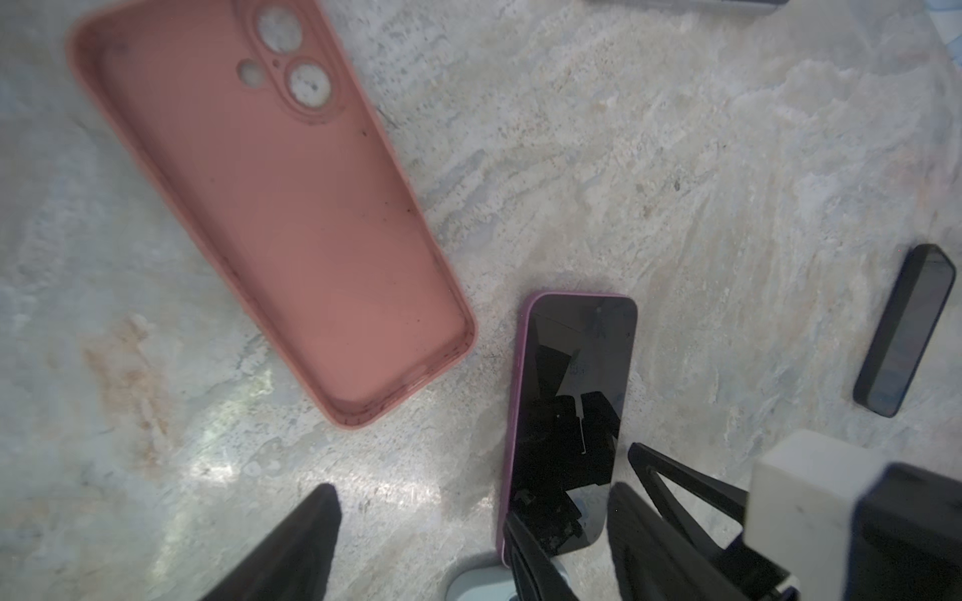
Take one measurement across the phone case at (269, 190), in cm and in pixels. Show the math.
Real size ~ 7.6 cm
Edge pixels: (195, 244), (375, 115)
Size in pixels = sqrt((375 - 195)**2 + (244 - 115)**2) = 221 px
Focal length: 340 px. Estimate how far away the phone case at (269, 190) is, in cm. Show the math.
Distance = focal length * real size / size in pixels = 340 * 7.6 / 221 = 11.7 cm
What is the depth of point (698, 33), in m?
0.187
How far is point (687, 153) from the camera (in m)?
0.198
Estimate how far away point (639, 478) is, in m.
0.209
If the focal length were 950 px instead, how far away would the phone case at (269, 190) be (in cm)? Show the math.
Distance = focal length * real size / size in pixels = 950 * 7.6 / 221 = 32.7 cm
